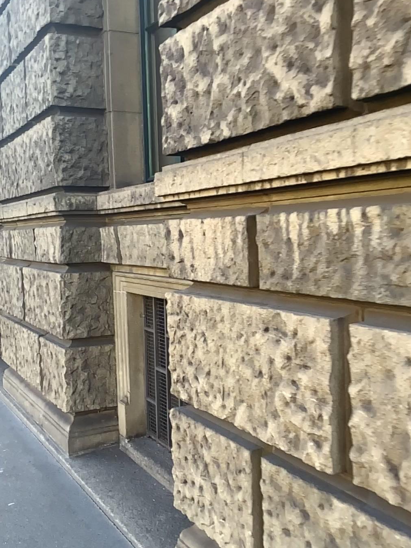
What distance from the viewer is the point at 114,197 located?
159 inches

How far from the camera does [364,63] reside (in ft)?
5.36

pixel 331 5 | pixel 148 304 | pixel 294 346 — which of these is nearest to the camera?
pixel 331 5

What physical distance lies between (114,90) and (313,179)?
2.80 metres

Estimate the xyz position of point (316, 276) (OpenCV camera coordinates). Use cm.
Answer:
(32, 1, 187)

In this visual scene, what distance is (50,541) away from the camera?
3.18 meters

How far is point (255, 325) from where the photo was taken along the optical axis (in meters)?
2.14

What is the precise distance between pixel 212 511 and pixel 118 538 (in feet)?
2.94

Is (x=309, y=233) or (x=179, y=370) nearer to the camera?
(x=309, y=233)

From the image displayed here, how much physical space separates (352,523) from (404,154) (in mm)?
989

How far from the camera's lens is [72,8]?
14.0 ft

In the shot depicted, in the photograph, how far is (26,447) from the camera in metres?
4.58

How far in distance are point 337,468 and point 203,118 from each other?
1.32m

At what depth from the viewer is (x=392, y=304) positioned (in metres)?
1.63

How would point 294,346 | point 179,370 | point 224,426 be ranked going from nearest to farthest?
point 294,346 → point 224,426 → point 179,370

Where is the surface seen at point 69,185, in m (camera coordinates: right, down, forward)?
(-0.90, -0.58, 4.24)

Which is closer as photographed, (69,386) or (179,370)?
(179,370)

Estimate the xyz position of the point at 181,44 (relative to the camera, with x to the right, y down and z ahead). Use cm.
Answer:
(-9, -88, 251)

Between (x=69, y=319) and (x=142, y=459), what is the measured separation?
3.52 ft

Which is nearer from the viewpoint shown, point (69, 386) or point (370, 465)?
point (370, 465)

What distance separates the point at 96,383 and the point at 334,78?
10.5ft

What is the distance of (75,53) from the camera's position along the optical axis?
4.26 metres

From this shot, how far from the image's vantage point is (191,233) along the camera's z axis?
2.55m
